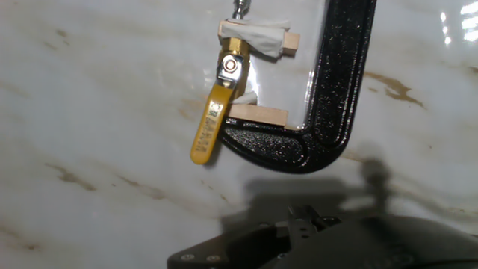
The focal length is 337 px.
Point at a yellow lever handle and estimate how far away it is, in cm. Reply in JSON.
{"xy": [211, 125], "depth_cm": 27.6}
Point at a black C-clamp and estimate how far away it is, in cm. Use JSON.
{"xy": [340, 90], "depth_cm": 32.5}
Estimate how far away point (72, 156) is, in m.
0.34
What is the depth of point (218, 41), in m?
0.34
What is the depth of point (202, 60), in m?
0.34
